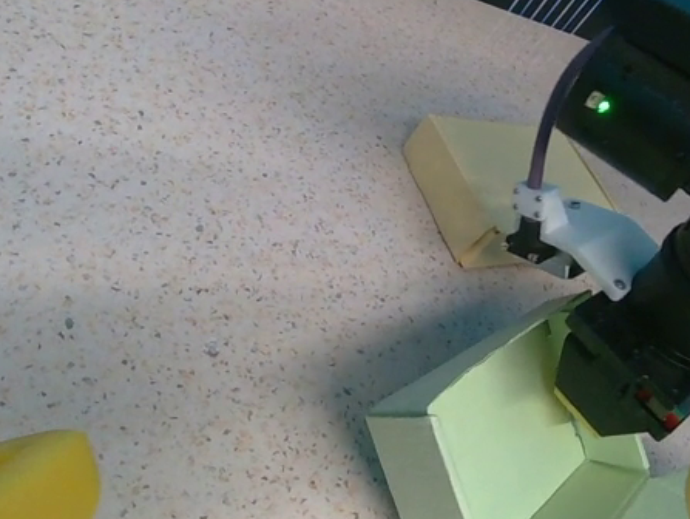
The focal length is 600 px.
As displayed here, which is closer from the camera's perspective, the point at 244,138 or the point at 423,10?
the point at 244,138

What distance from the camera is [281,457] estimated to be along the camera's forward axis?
0.282 meters

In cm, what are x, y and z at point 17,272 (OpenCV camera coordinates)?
(-14.6, 0.6, 27.6)

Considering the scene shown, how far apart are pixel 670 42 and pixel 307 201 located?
223mm

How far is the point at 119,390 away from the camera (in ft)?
0.877

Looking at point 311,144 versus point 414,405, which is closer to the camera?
point 414,405

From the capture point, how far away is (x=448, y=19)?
0.607 metres

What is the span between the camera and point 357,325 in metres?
0.343

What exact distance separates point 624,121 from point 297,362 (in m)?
0.192

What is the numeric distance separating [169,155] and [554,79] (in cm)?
46.5

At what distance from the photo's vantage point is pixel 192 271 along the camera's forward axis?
12.43 inches

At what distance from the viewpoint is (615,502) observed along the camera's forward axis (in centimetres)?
31.3

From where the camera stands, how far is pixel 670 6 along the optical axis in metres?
0.214

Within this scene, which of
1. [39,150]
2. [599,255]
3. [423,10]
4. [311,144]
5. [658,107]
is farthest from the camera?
[423,10]

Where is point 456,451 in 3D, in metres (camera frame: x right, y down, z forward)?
(0.055, 0.095, 0.295)

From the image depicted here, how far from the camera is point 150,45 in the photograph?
393 mm

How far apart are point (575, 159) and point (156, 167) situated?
0.321m

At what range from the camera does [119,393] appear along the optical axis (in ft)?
0.875

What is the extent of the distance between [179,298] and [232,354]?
3.8cm

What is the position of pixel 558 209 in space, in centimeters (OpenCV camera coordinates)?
(11.2, -2.6, 30.7)

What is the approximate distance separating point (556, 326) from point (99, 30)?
0.331 metres

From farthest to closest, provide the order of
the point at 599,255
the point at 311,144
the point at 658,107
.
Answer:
the point at 311,144 → the point at 599,255 → the point at 658,107

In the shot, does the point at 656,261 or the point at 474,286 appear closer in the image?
the point at 656,261
